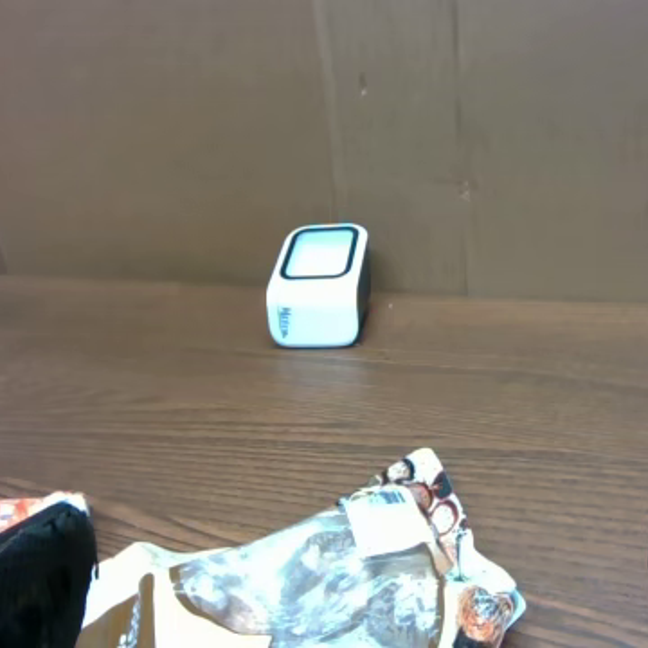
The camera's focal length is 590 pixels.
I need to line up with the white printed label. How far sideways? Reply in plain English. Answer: The arm's lateral step to align the jaws with the white printed label is 0.005 meters right.
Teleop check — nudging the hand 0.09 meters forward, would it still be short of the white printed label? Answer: Yes.
